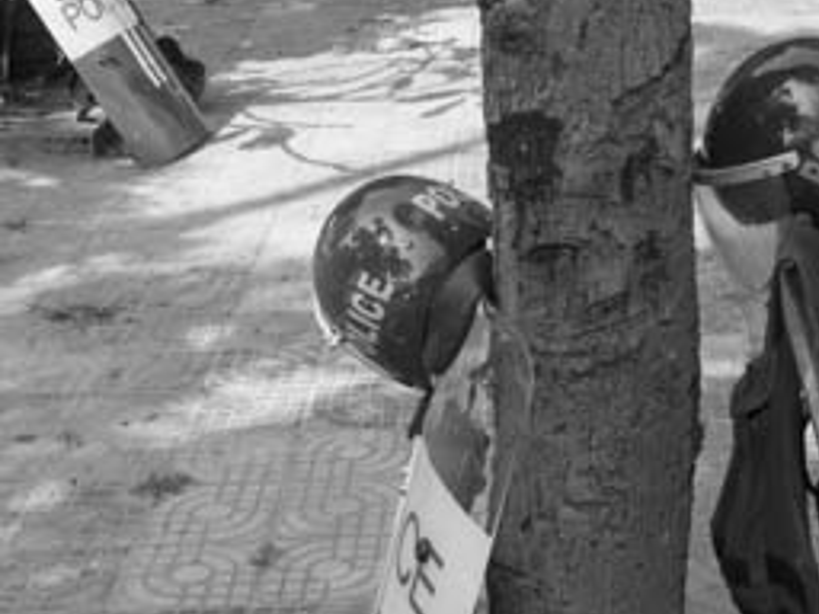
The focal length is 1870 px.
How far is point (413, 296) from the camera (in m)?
2.650
